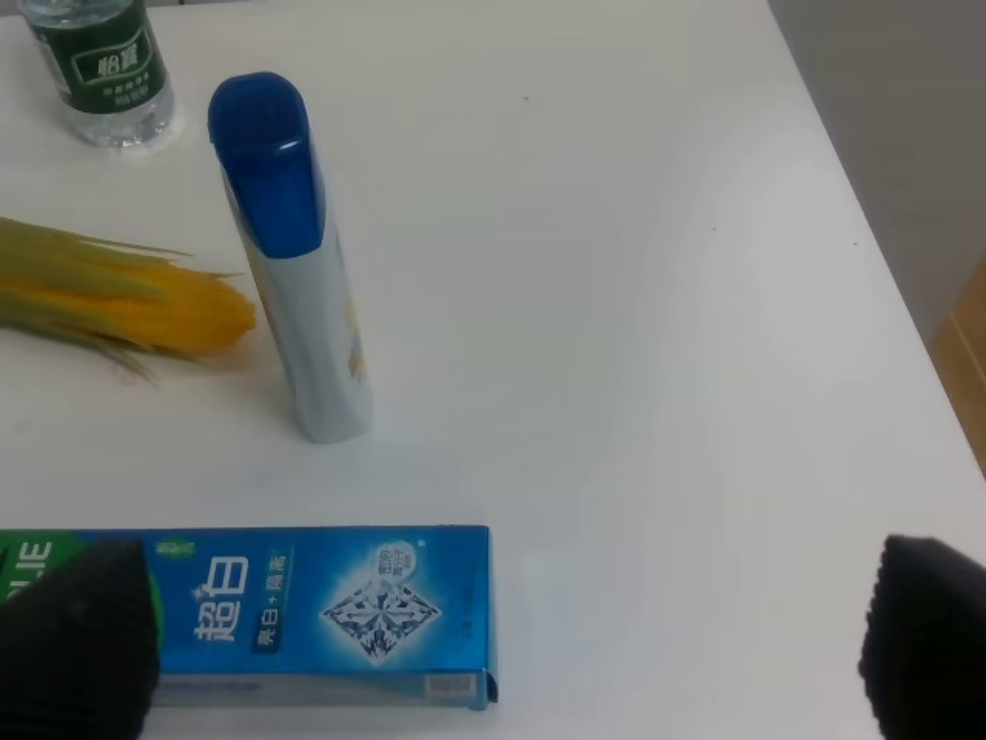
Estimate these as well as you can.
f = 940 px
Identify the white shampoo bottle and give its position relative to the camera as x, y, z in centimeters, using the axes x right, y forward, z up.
(-7.1, 34.2, 2.8)
